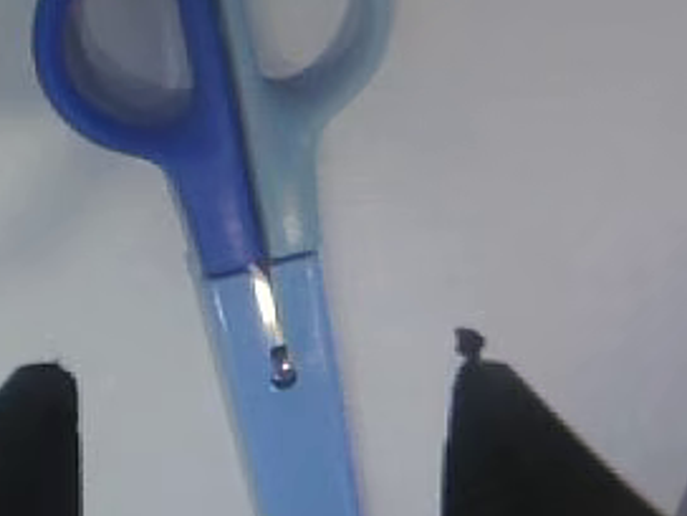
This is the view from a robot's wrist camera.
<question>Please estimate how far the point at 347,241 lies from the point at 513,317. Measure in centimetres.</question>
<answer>Around 3.2 cm, point to point.</answer>
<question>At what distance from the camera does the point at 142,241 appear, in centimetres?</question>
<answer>Looks like 19.2 cm.</answer>
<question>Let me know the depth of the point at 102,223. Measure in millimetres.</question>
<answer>190 mm or so.</answer>
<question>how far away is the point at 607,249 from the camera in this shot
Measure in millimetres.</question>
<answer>Looks like 213 mm.</answer>
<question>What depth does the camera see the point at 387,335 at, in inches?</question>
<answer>Depth: 8.2 in.</answer>
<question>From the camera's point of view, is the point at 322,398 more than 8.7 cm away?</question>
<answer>Yes</answer>
